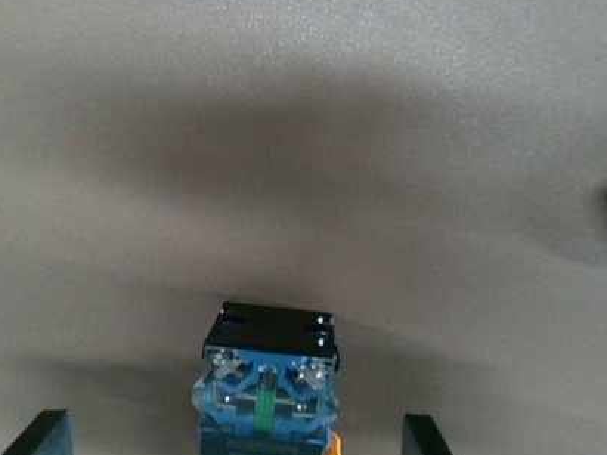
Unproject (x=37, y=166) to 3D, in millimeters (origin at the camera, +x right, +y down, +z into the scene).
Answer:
(-74, -17, 156)

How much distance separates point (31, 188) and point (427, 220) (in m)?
0.111

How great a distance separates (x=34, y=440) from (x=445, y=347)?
11.0 centimetres

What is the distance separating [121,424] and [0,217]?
73 mm

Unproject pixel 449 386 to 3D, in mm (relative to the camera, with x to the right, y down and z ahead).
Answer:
(43, 47, 170)

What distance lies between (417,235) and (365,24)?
5.7cm

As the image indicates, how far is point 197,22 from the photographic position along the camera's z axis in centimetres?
14.5

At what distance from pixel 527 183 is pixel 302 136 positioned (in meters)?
0.061

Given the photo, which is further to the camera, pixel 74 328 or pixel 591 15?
pixel 74 328

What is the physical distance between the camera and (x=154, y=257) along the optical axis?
162mm

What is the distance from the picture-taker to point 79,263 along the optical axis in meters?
0.163

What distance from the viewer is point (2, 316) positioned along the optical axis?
6.62 inches

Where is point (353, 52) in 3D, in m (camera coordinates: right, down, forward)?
(0.013, -0.045, 0.146)

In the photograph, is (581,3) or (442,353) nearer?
(581,3)

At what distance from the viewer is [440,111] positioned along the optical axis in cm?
14.9

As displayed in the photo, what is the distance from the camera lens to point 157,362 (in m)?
0.171

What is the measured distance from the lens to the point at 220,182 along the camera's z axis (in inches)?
6.13

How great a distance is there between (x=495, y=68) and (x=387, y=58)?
0.090ft

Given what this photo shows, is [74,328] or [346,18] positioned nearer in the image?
[346,18]

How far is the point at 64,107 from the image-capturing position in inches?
5.96

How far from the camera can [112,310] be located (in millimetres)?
167
